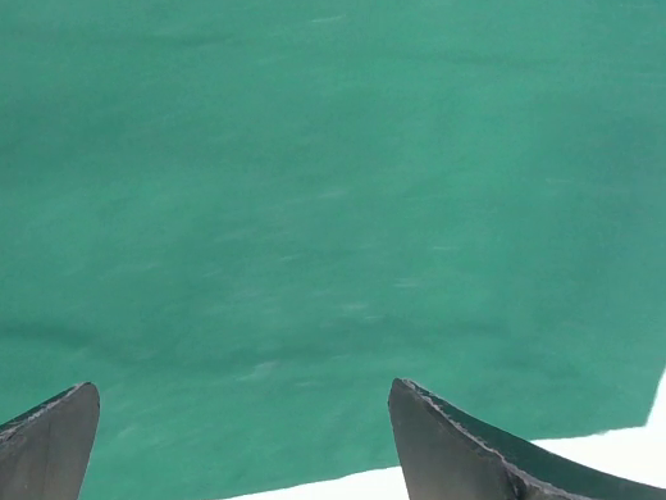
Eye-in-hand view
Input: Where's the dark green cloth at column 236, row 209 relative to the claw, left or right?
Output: left
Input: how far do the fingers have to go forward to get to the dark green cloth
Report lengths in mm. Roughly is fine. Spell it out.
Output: one hundred fifty millimetres
